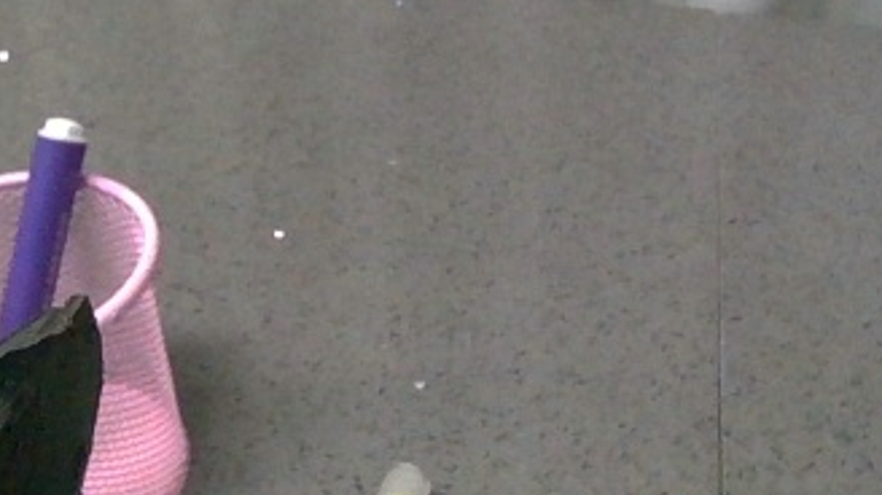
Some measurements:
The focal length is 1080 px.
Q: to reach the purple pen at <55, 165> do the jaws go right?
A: no
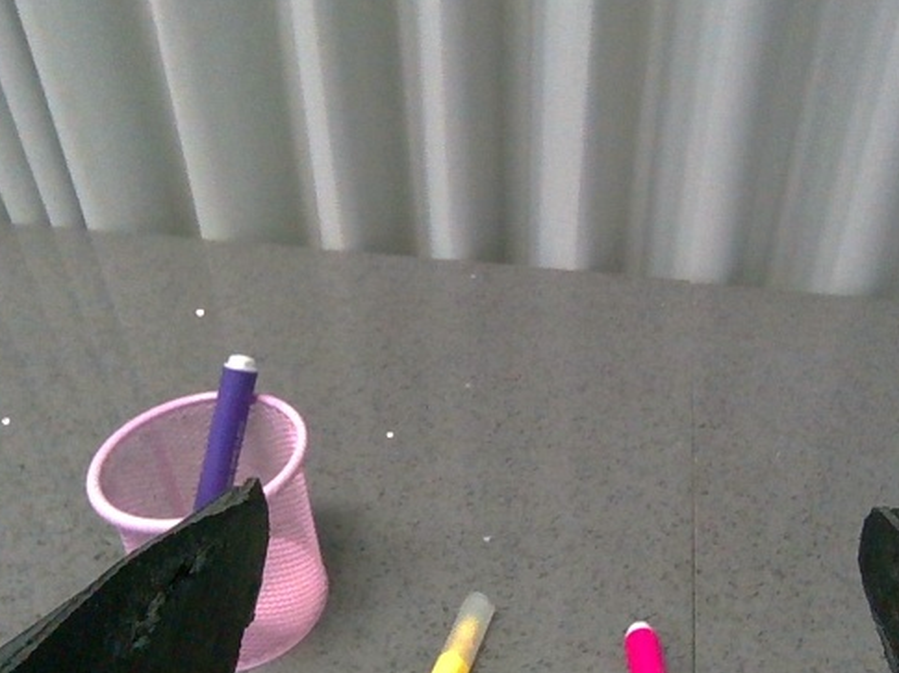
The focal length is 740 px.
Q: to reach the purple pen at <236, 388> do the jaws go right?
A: no
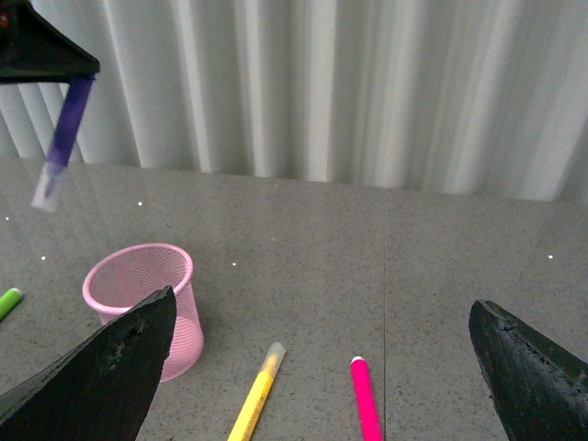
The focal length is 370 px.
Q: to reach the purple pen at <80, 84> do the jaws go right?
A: no
